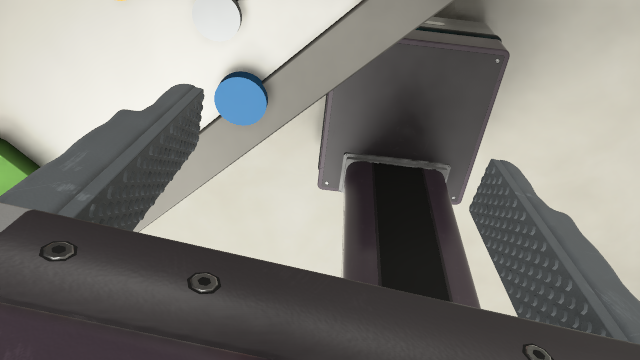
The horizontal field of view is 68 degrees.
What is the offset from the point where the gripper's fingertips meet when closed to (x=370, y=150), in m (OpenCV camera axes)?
(0.120, -0.064, 1.026)

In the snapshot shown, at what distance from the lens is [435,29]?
111.8 cm

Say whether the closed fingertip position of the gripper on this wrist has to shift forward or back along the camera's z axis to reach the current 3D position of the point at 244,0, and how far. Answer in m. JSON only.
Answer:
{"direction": "forward", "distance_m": 0.245}

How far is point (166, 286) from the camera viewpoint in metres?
0.066

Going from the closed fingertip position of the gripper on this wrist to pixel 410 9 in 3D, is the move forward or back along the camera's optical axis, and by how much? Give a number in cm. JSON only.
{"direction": "forward", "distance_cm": 23.6}

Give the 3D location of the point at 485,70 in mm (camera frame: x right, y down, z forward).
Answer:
(373, -247, 1077)

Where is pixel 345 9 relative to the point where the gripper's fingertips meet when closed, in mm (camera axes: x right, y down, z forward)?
(14, -142, 244)

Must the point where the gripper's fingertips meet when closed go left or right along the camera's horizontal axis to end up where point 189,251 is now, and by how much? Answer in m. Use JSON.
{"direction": "left", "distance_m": 0.029}

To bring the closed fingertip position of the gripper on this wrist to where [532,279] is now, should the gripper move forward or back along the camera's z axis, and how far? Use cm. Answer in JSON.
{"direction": "back", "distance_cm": 5.1}

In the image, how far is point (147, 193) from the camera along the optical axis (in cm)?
13.5

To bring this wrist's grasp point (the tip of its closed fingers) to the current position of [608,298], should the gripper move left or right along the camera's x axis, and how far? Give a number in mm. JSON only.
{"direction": "right", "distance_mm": 58}

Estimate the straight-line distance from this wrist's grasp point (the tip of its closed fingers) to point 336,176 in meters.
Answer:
1.077

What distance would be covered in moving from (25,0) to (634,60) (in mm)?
1411

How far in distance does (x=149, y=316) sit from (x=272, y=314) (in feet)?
0.053

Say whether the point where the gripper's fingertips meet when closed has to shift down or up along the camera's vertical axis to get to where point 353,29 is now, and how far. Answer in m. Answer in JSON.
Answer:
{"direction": "up", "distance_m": 0.126}

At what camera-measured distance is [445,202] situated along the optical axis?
1.098 meters

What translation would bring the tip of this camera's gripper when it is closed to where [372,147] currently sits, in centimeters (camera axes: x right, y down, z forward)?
(12.4, -7.1, 102.1)

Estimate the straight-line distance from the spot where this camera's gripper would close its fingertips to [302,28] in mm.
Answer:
288

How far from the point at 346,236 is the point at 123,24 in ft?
2.138

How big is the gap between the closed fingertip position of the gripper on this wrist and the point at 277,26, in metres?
0.292
